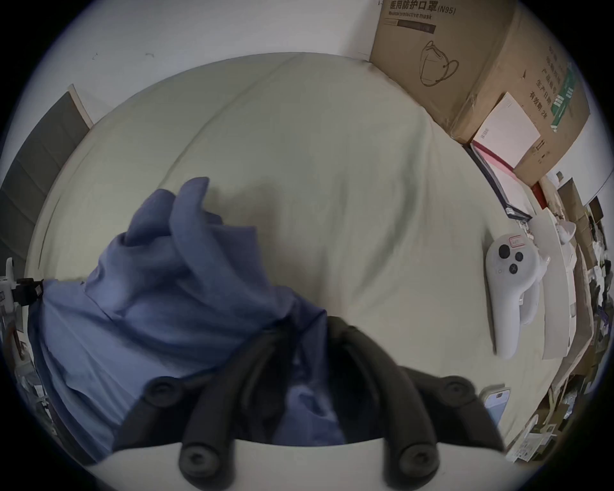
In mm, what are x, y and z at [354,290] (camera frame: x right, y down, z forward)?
(30, 28, 109)

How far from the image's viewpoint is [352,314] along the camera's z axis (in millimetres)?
104

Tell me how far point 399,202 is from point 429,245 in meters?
0.04

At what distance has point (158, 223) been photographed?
9.7 cm

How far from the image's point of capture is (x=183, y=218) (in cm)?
8.2

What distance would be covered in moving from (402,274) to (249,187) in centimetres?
13.3

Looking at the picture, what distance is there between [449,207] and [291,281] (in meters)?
0.17

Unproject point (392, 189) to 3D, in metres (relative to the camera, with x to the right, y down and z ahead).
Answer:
(0.075, -0.050, 0.144)

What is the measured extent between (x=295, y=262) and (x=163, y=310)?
0.09 meters

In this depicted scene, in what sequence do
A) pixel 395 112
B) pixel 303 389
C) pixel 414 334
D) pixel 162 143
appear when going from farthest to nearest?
pixel 395 112 > pixel 162 143 > pixel 414 334 > pixel 303 389

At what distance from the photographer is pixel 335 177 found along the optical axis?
144mm

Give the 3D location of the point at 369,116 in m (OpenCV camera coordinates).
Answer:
(0.085, -0.176, 0.198)

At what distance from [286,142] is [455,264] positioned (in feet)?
0.63

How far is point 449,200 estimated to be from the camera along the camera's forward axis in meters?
0.15

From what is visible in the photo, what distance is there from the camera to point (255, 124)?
172 mm

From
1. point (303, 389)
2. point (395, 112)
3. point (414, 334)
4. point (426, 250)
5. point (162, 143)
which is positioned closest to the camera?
point (303, 389)

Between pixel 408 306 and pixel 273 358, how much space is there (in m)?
0.09

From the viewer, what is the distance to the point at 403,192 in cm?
14.4

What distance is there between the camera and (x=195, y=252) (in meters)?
0.08

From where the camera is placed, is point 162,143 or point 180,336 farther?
point 162,143

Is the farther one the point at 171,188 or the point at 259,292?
the point at 171,188

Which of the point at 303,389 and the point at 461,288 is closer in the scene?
the point at 303,389

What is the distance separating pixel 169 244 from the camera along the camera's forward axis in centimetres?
9.5
